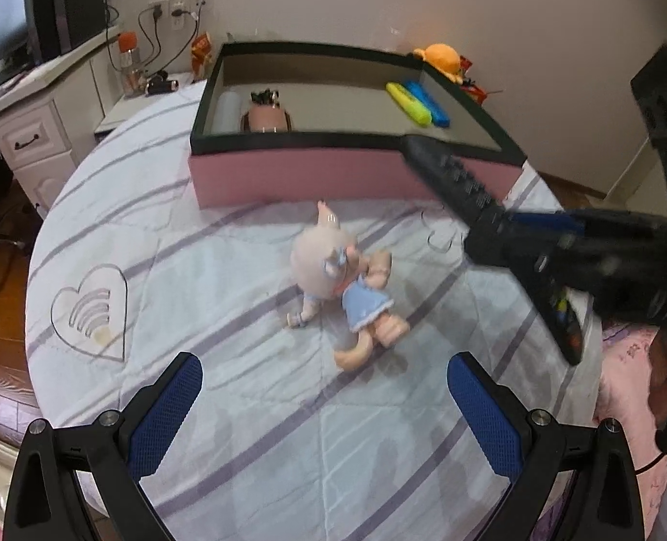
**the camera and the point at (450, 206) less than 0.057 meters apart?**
no

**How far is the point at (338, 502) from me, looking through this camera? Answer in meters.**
0.112 meters

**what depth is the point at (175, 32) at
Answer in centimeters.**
71.0 centimeters

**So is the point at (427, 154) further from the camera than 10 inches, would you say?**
no

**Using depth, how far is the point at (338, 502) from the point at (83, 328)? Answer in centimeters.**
17.1 centimeters

